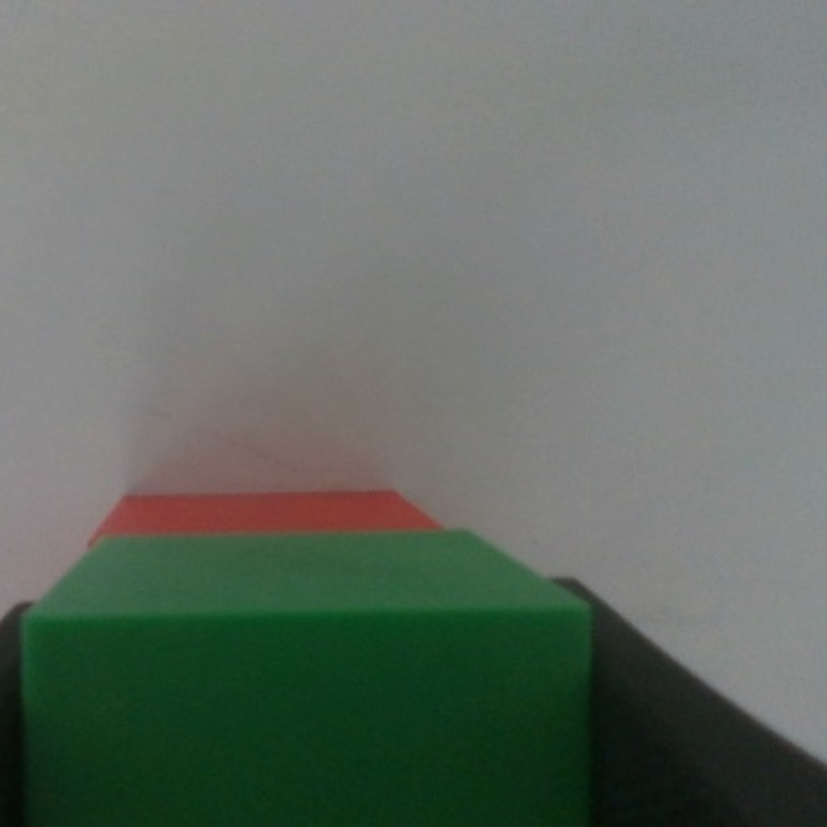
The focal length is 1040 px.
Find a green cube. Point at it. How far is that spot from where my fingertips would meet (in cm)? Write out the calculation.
Where the fingertips would meet: pixel (317, 668), depth: about 11.9 cm
Green cube: pixel (286, 678), depth: about 9.9 cm
Forward = object depth - fingertip depth = 9.9 - 11.9 = -2.0 cm
Right of the fingertips: about -0.4 cm
Down from the fingertips: about -0.4 cm
Straight-line distance = sqrt(forward^2 + right^2 + down^2) = sqrt((-2.0)^2 + (-0.4)^2 + (-0.4)^2) = 2.1 cm
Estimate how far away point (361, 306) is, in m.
0.18
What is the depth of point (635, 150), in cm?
18.5
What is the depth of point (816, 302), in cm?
18.7
